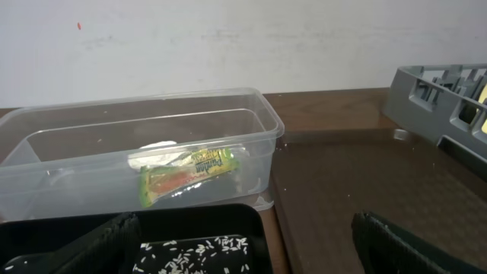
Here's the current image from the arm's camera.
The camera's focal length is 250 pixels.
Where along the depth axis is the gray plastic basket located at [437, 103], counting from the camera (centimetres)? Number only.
41.9
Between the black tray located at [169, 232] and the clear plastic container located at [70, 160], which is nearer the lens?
clear plastic container
